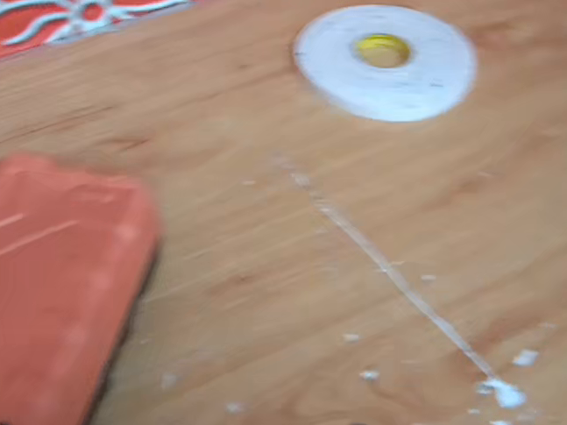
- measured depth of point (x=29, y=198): 27.8 cm
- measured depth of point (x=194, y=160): 37.9 cm
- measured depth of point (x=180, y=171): 37.3 cm
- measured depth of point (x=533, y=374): 29.9 cm
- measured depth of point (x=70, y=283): 25.0 cm
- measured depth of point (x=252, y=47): 46.1 cm
